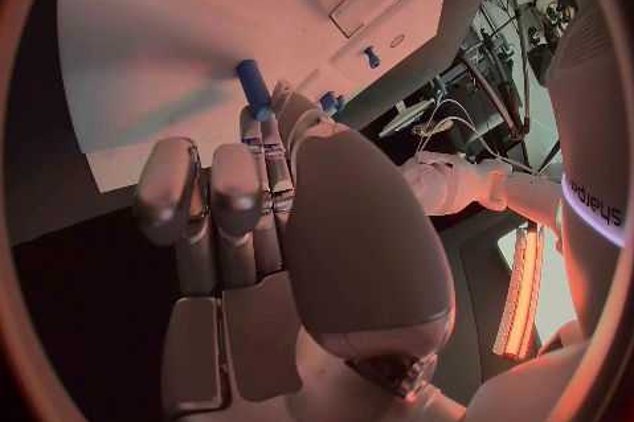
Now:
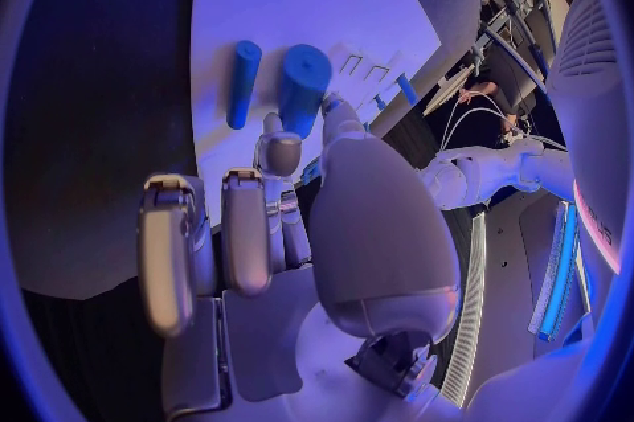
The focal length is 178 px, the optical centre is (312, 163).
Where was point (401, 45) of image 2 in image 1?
out of view
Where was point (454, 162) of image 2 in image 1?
[434, 165]
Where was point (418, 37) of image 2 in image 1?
out of view
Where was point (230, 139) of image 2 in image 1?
out of view
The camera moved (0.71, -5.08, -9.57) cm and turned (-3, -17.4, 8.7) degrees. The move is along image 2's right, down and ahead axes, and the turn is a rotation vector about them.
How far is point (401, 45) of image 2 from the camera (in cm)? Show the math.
Match in image 1: out of view, so can't triangulate
Estimated depth ≈ 18.5 cm
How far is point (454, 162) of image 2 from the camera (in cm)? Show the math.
Match in image 1: (434, 165)
Lens distortion: too large to triangulate
Estimated depth ≈ 33.6 cm
